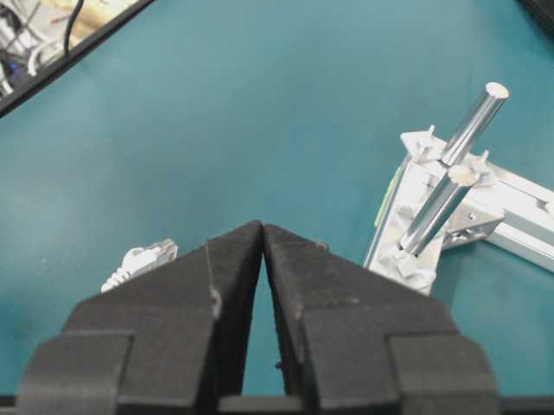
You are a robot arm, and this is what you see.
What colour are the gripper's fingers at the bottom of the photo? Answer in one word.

Black

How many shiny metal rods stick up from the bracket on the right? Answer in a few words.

Two rods

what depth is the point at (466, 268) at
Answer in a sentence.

The range from the camera to the point at (466, 268) is 30.5 cm.

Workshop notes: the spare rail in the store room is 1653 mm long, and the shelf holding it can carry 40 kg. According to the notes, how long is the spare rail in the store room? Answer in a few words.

1653 mm

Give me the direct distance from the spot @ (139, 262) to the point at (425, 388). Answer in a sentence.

The spot @ (139, 262) and the point at (425, 388) sit about 19.6 cm from each other.

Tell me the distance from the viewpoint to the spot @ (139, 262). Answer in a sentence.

The spot @ (139, 262) sits 25.0 cm from the camera.

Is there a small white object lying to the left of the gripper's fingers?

Yes, a small white object is lying to the left of the fingers.

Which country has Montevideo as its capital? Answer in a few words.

Uruguay

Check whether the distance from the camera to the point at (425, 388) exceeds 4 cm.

yep

